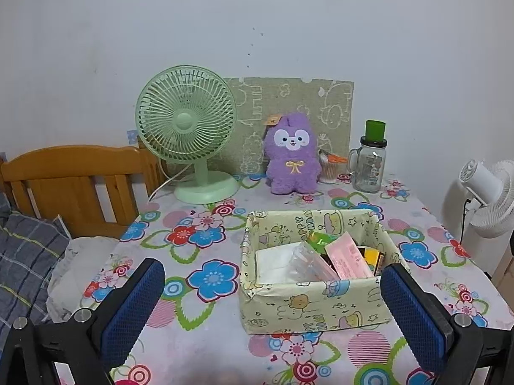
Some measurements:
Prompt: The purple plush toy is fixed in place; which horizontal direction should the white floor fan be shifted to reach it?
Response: Left.

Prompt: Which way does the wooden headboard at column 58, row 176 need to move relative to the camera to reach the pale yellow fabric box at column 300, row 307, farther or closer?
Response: Closer.

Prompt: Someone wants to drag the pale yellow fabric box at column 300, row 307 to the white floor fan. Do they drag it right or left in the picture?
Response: Right.

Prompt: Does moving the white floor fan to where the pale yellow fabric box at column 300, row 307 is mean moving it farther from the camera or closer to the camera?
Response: Closer.

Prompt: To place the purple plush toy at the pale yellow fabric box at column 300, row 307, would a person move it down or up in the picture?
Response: Down.

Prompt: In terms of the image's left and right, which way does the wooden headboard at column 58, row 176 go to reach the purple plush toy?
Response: Right.

